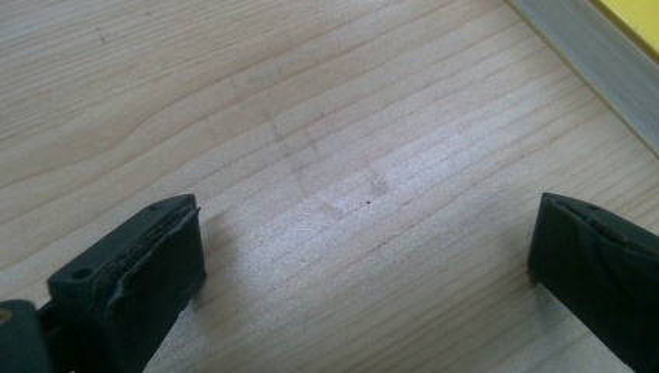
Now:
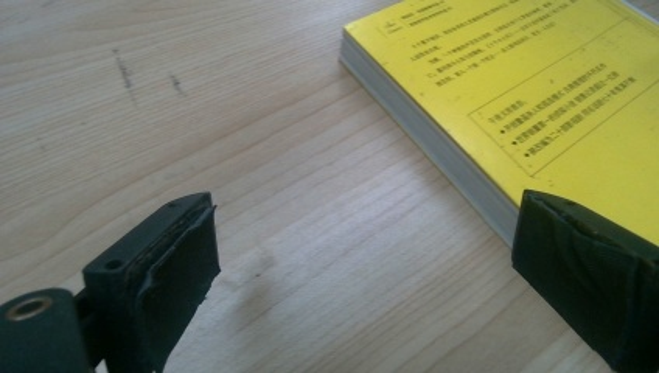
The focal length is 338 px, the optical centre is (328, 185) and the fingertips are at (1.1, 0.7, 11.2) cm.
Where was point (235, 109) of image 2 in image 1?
[330, 4]
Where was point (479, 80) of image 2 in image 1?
out of view
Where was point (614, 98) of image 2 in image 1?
out of view
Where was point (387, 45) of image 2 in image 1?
out of view
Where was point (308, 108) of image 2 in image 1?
[421, 6]
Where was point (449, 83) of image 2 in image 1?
out of view
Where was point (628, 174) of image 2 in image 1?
out of view
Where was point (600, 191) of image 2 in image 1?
out of view
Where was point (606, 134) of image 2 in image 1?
out of view
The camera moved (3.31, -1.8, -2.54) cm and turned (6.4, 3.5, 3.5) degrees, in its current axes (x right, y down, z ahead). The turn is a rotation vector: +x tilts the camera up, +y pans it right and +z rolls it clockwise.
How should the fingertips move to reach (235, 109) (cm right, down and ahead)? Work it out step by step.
Match in image 1: (330, 4)
Lens distortion: small
With the camera's turn undone = (330, 4) rotated by (-6.4, -3.5, -3.5) degrees = (300, 50)
Parallax in x = 300 - 235 = 65 px
Pixels from centre = 300 - 328 = -28 px
Depth = (focal length × move right - pixels from centre × move ahead) / parallax = (338 × 3.31 - (-28) × (-2.54)) / 65 = (1118.78 - 71.12) / 65 = 1047.66 / 65 = 16.1 cm
Right of the camera = (x - centre x) × depth / focal length = (235 - 328) × 16.1 / 338 = -4.4 cm
Down from the camera = (y - centre y) × depth / focal length = (109 - 185) × 16.1 / 338 = -3.6 cm
From the fingertips = (right, down, depth) - fingertips = (-4.4, -3.6, 16.1) - (1.1, 0.7, 11.2) = (-5.5, -4.3, 4.9) cm
Would closing now pinch that exact spot? no
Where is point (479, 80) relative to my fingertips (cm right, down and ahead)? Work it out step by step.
Match in image 1: out of view, so can't triangulate
Depth by eye ≈ 14.6 cm
Right of the camera = (x - centre x) × depth / focal length = (479 - 328) × 14.6 / 338 = 6.5 cm
Down from the camera = (y - centre y) × depth / focal length = (80 - 185) × 14.6 / 338 = -4.5 cm
From the fingertips = (right, down, depth) - fingertips = (6.5, -4.5, 14.6) - (1.1, 0.7, 11.2) = (5.4, -5.2, 3.4) cm
Would closing now pinch that exact spot? no
